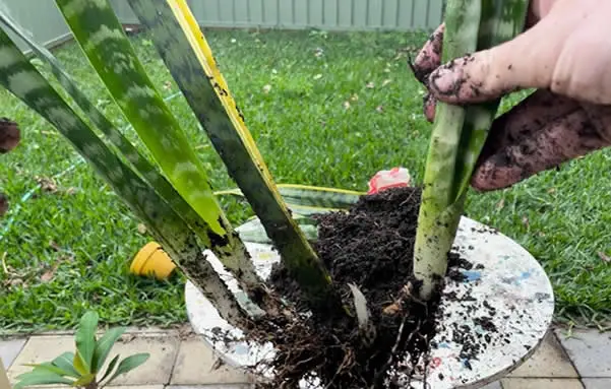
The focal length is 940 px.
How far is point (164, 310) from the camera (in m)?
2.176
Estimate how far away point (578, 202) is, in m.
2.494
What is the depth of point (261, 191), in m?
1.228
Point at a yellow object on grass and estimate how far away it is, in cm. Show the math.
Pixel: (153, 262)
Edges: (133, 259), (175, 265)
Apparent size = √((175 - 133)² + (265 - 259)²) = 42 px
Real size ≈ 10.0 cm
Depth = focal length × real size / apparent size = 940 × 10.0 / 42 = 223.8 cm
